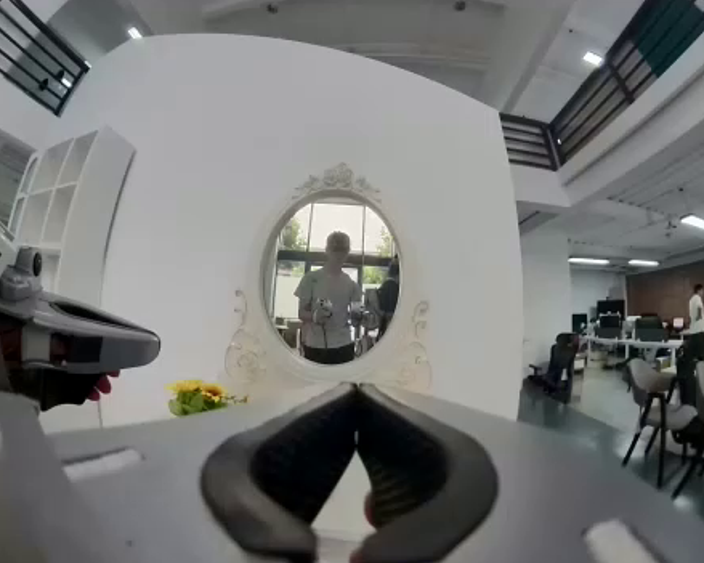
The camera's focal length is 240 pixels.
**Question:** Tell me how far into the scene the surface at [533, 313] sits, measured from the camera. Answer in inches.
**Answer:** Around 139.2 in

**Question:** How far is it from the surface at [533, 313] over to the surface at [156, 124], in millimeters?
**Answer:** Around 4989 mm

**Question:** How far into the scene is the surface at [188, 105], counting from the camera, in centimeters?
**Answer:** Around 80.7 cm

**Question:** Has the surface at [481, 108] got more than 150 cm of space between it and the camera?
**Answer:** No

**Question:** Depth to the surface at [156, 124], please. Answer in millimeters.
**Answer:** Around 792 mm

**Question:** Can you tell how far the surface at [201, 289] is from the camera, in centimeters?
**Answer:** Around 74.9 cm

